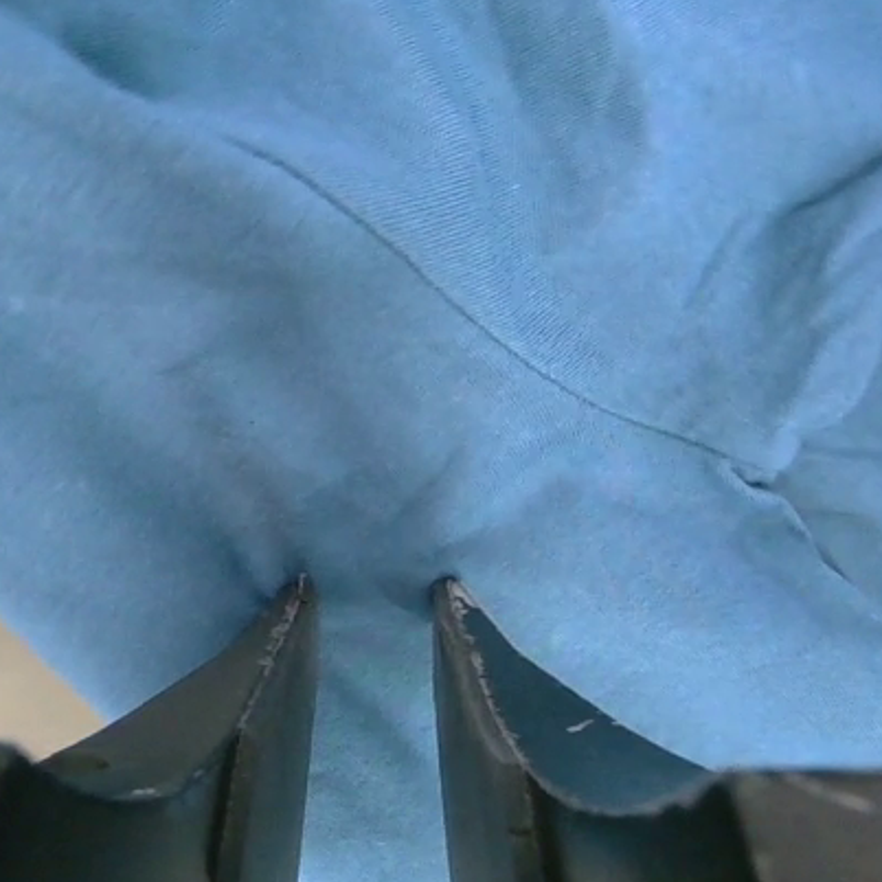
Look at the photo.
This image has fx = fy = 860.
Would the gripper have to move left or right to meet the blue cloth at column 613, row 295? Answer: right
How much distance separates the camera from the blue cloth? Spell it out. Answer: thirteen centimetres
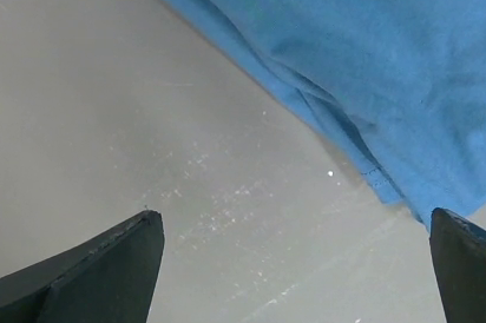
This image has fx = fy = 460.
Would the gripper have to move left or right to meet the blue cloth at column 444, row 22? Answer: right
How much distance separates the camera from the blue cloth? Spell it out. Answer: eighteen centimetres
